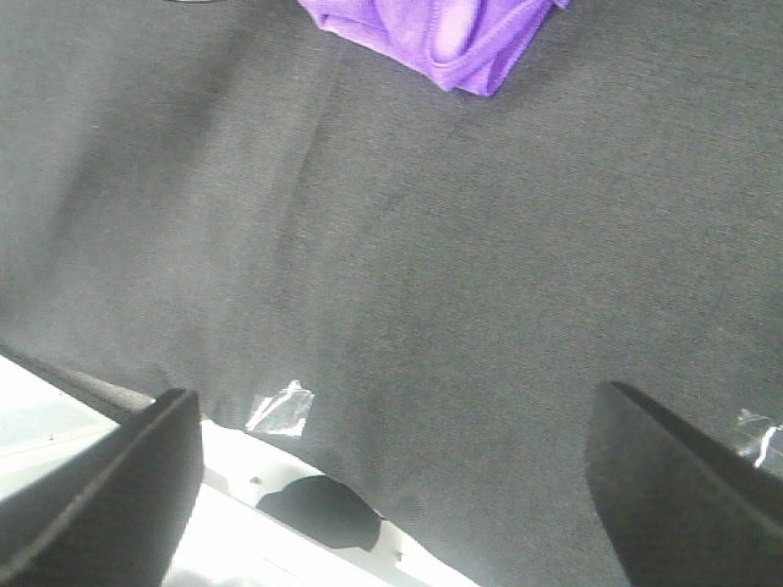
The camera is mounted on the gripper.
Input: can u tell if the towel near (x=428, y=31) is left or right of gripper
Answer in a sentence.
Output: In this image, the towel near (x=428, y=31) sits on the gripper's right.
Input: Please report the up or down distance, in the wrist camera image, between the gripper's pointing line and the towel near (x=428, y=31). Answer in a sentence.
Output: In the gripper's frame, the towel near (x=428, y=31) sits relative to its pointing line, up or down, at 7.6 cm up.
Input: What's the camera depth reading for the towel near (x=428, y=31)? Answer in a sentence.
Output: From the lens, the towel near (x=428, y=31) is about 38.4 cm away.
